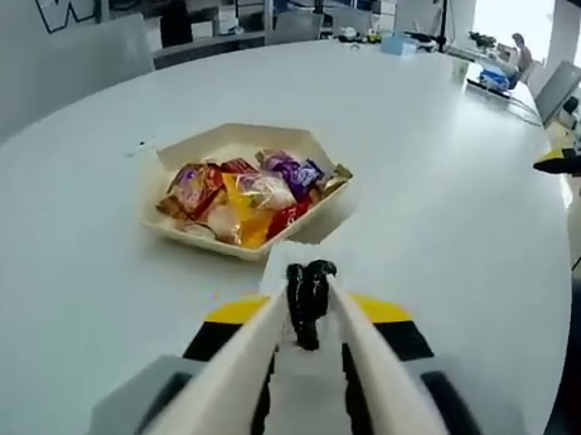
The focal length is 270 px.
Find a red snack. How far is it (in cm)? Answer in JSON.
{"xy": [293, 212], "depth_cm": 21.6}
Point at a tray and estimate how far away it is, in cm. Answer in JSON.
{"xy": [228, 141], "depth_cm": 33.8}
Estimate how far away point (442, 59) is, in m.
1.270
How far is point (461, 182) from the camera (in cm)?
31.0
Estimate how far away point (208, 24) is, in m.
2.088
